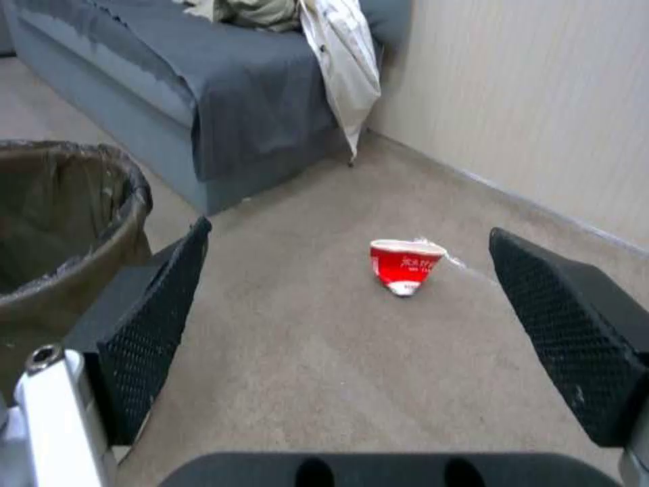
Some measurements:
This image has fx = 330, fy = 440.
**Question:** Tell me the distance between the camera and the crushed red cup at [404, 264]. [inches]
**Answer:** 27.9

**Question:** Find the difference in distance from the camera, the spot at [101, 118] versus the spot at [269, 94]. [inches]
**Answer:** 11.6

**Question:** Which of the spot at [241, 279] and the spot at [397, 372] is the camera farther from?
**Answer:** spot at [241, 279]

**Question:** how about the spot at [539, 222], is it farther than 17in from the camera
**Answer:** Yes.

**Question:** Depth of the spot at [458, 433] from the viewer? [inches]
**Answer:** 20.1

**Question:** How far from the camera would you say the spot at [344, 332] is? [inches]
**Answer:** 24.7

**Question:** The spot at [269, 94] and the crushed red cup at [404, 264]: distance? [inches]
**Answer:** 16.6

